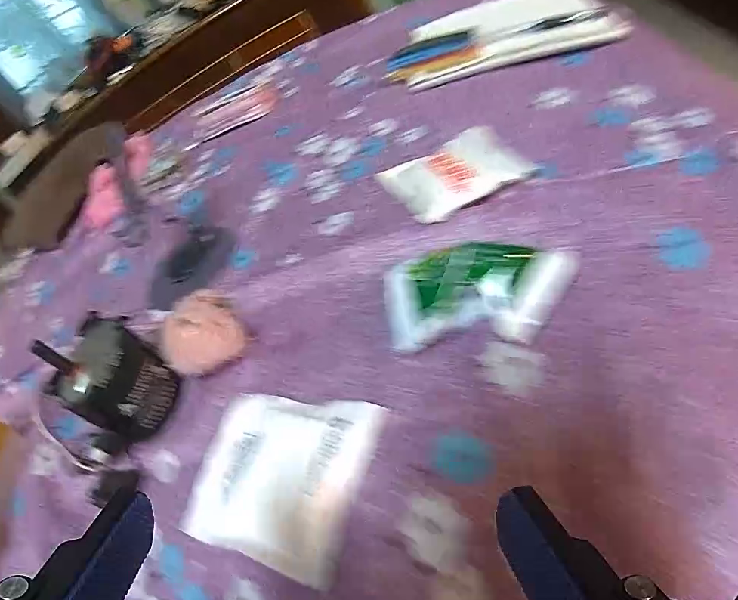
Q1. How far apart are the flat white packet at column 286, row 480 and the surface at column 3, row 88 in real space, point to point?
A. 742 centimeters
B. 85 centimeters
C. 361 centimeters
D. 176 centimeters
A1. D

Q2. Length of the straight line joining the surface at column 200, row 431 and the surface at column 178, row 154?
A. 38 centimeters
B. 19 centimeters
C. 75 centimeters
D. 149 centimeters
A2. A

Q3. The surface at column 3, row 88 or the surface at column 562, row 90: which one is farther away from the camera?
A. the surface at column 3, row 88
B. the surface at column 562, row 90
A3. A

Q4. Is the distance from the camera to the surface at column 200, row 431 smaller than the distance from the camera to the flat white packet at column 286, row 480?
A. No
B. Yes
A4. A

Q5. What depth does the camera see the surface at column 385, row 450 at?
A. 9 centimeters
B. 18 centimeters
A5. B

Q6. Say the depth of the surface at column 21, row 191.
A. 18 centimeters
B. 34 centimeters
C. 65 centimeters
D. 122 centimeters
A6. D

